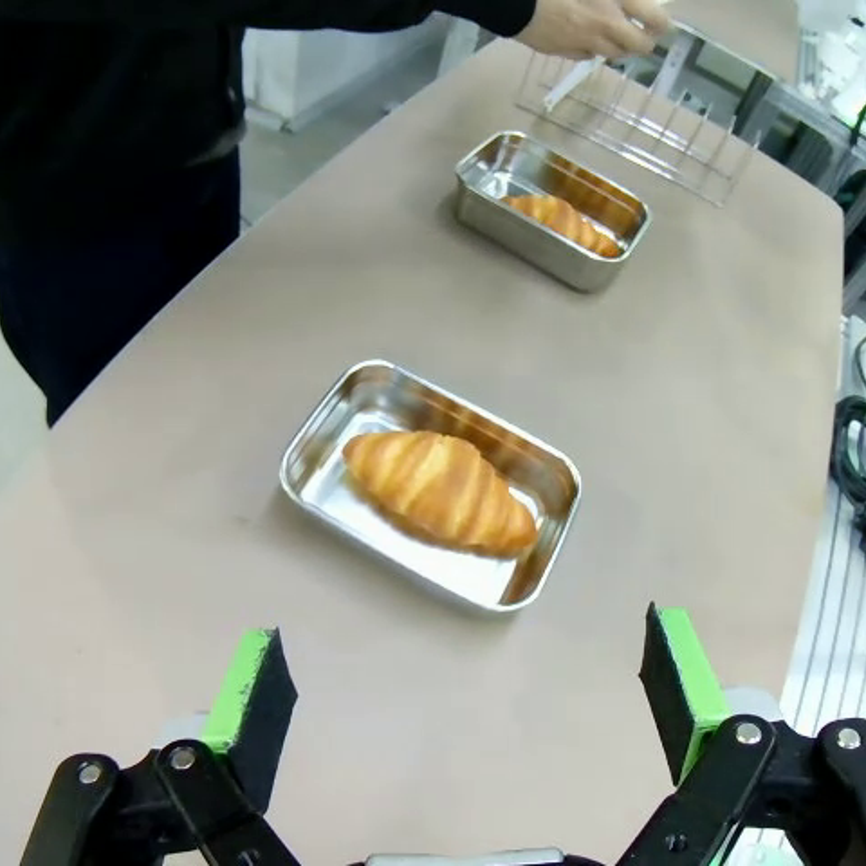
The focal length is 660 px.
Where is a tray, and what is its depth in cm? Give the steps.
Pixel: (376, 396)
Opposite edges: (310, 418), (557, 553)
Apparent span = √((557 − 310)² + (553 − 418)²) = 281 px
Actual span ≈ 19.3 cm
Distance = focal length × actual span / apparent span = 660 × 19.3 / 281 = 45.3 cm
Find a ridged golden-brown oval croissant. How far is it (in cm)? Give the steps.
Pixel: (433, 482)
Opposite edges: (381, 433), (505, 556)
Apparent span = √((505 − 381)² + (556 − 433)²) = 175 px
Actual span ≈ 12.3 cm
Distance = focal length × actual span / apparent span = 660 × 12.3 / 175 = 46.4 cm
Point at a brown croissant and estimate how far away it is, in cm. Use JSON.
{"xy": [552, 211], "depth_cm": 61.8}
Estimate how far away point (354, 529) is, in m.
0.423
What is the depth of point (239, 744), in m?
0.100
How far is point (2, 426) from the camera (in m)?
1.288
